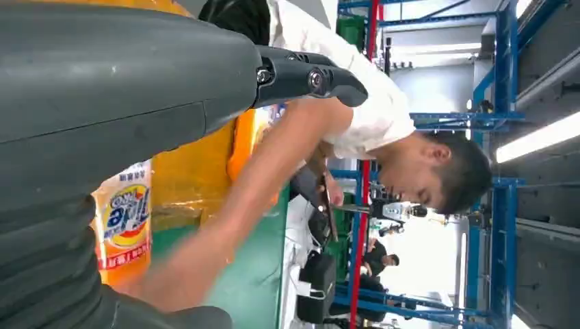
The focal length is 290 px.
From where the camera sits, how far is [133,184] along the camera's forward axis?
0.295 m

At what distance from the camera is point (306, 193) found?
39.73 inches

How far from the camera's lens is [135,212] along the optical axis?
30.4cm

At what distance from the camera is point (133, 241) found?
11.97 inches

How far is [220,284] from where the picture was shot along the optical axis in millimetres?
607

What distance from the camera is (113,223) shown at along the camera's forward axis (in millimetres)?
280

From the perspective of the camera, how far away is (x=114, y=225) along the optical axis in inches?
11.08

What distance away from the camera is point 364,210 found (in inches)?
101.07

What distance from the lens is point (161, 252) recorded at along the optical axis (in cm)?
44.4
